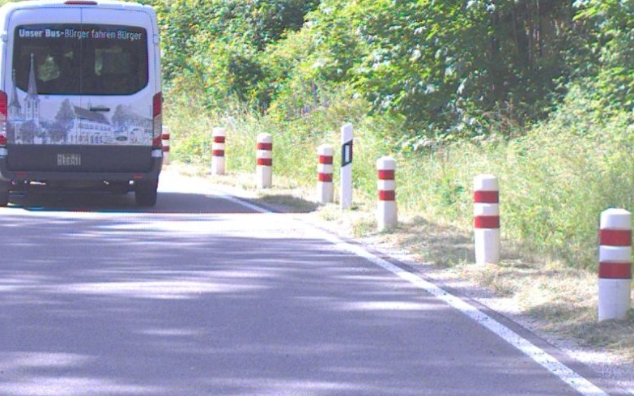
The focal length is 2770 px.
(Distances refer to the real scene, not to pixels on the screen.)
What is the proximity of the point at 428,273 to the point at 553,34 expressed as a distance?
1274 cm

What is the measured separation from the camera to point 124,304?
19381 millimetres

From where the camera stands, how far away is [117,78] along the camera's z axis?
104 feet

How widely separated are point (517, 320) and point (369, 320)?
3.22 feet

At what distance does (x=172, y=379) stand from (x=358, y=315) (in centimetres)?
412

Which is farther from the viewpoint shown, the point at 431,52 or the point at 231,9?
the point at 231,9

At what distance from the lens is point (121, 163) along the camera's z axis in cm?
3174

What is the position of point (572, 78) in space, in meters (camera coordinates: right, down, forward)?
(3.21, -1.48, 34.81)

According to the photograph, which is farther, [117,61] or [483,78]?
[483,78]

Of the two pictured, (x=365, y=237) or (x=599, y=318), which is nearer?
(x=599, y=318)

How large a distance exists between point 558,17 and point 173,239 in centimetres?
1223

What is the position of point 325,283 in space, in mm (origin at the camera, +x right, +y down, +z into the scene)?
(67, 654, 21380)

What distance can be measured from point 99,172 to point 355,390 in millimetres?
17596

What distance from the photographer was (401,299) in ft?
64.9

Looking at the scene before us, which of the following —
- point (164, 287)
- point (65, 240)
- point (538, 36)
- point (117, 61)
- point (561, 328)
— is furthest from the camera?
point (538, 36)

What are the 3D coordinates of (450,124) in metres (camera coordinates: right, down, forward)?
(1.84, -1.01, 38.19)

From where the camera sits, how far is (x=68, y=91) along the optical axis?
3155cm

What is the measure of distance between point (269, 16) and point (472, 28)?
2537cm

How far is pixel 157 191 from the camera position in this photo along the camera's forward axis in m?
32.7

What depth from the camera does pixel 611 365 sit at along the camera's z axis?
51.1 ft

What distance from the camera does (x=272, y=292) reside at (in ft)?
67.3

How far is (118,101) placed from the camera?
31.7 meters

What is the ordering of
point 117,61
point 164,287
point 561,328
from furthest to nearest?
1. point 117,61
2. point 164,287
3. point 561,328
